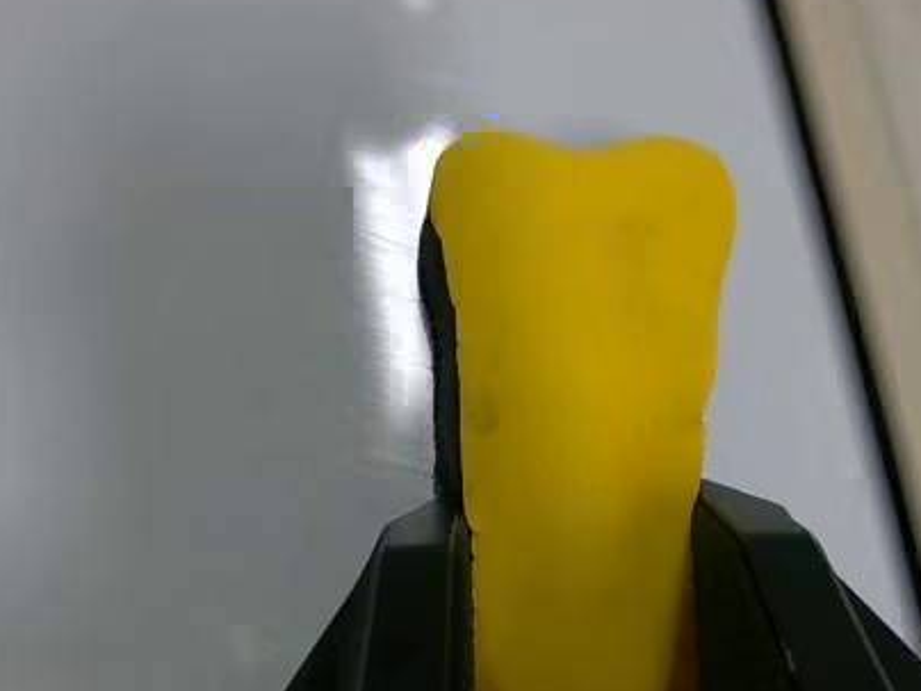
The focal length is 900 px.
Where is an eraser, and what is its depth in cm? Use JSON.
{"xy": [587, 511], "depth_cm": 9.0}
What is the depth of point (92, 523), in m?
0.104
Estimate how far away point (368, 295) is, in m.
0.113
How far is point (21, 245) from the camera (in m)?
0.108
